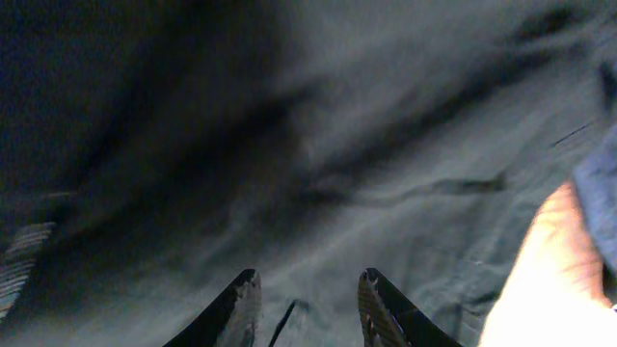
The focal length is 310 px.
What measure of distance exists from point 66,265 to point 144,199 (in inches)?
1.38

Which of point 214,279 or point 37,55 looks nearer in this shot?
point 37,55

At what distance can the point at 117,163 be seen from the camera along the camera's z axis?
0.403ft

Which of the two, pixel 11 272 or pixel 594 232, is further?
pixel 594 232

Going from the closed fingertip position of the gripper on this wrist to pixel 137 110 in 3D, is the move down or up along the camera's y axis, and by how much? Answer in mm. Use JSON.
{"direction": "up", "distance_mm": 59}

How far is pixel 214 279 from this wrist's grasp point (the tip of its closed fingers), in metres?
0.067

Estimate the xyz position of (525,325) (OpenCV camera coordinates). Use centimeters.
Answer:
(21.5, 15.1, 30.9)

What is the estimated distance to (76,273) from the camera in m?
0.116

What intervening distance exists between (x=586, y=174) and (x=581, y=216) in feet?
0.180

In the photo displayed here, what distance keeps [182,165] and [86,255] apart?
0.049m

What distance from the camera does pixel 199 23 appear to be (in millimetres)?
119

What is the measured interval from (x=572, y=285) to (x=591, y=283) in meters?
0.065

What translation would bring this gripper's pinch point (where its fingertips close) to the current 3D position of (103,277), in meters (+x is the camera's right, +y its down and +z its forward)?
(-0.079, 0.006, 0.025)

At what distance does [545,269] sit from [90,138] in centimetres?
39.3

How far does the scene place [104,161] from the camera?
0.396ft

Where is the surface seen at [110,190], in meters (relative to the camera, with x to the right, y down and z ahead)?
(-0.079, 0.006, 0.122)

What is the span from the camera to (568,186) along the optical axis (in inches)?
12.36

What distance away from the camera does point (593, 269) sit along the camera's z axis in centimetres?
39.4

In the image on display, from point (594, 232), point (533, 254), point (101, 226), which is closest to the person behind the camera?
point (101, 226)

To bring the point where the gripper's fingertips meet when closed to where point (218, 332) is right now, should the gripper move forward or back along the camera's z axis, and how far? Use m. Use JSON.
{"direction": "back", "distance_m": 0.036}

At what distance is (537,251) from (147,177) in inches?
13.38

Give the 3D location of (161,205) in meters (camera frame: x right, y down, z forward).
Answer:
(-0.062, 0.013, 0.131)

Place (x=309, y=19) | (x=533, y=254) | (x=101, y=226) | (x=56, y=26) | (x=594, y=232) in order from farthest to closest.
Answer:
(x=594, y=232)
(x=533, y=254)
(x=309, y=19)
(x=101, y=226)
(x=56, y=26)

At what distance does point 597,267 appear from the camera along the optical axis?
40.2 cm

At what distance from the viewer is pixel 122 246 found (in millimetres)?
123

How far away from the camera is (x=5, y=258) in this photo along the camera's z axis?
10.6cm
